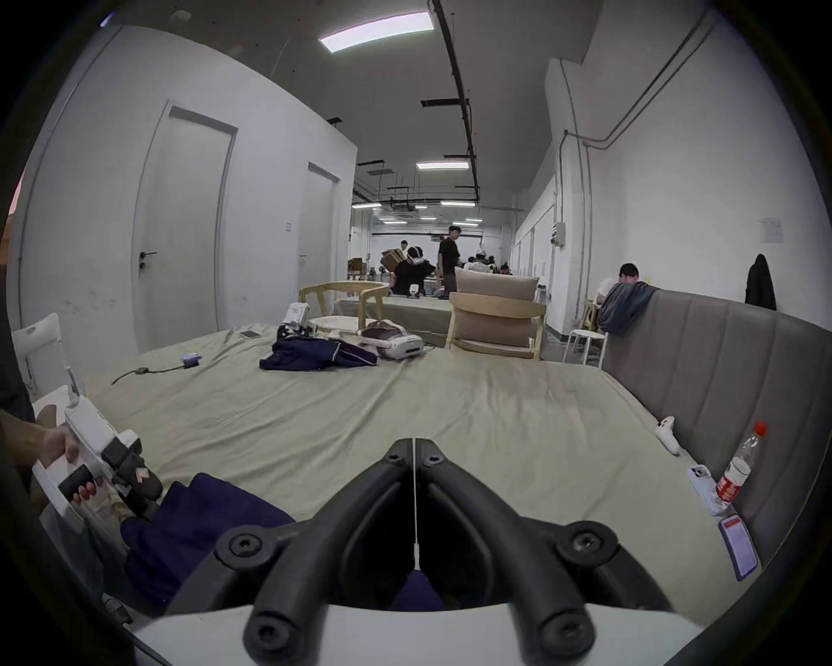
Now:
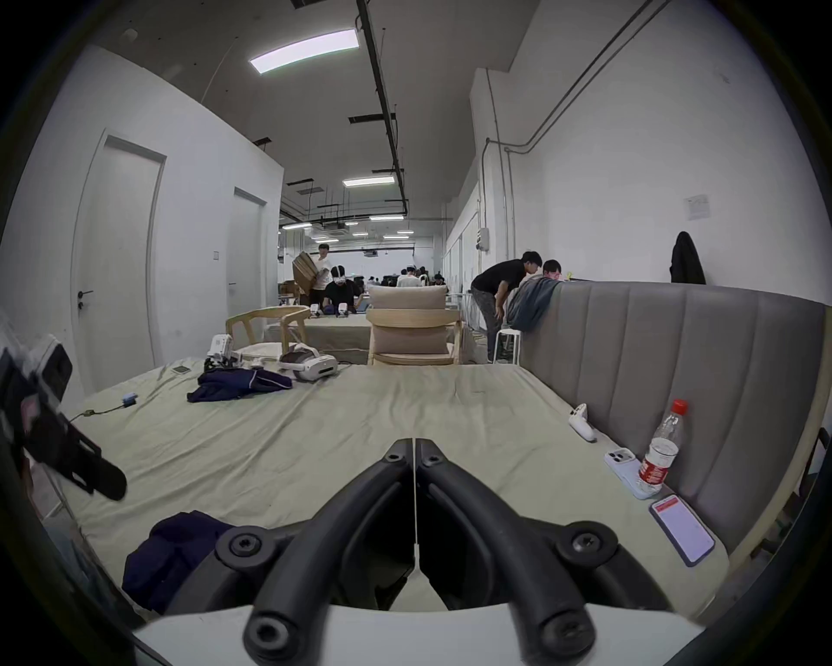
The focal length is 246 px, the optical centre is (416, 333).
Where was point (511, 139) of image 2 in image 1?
[590, 133]
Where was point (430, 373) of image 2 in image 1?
[518, 366]
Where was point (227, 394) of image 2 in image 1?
[306, 364]
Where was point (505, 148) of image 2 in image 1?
[584, 142]
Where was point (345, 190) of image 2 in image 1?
[416, 173]
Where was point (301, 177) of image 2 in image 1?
[372, 158]
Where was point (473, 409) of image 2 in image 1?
[570, 410]
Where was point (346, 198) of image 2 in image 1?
[416, 182]
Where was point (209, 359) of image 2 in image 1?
[284, 327]
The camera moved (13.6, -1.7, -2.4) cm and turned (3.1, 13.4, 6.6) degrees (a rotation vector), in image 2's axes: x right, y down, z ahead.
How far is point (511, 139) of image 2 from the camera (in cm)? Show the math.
Match in image 1: (590, 133)
Lens distortion: too large to triangulate
Depth: about 310.5 cm
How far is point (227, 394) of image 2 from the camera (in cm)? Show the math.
Match in image 1: (306, 364)
Lens distortion: too large to triangulate
Depth: about 65.7 cm
